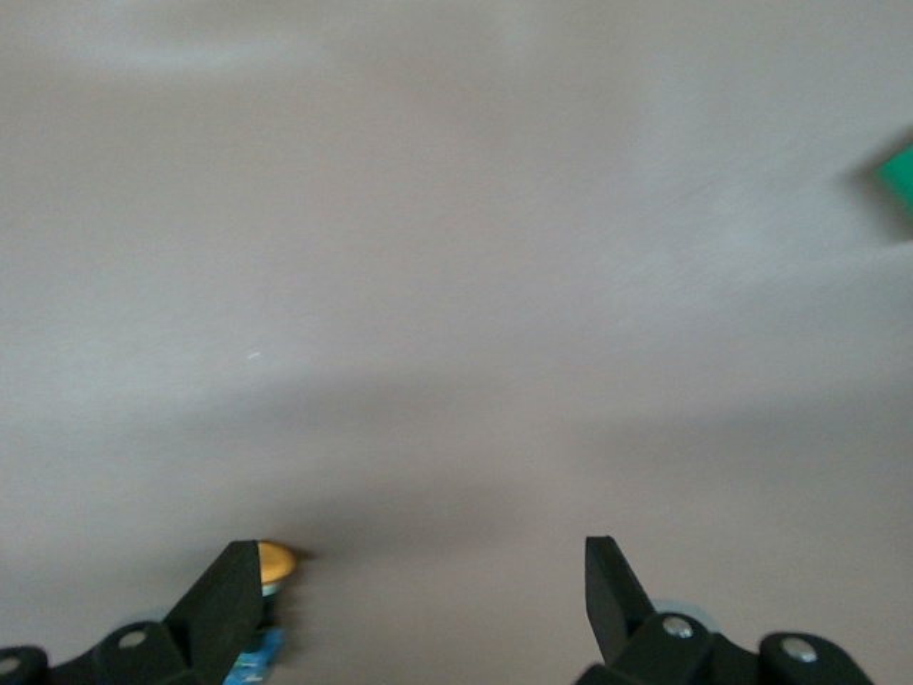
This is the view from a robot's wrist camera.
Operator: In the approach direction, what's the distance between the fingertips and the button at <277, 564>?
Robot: 161 millimetres.
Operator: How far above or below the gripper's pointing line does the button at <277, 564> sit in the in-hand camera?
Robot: 93 millimetres down.
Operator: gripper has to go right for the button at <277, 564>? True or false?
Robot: False.
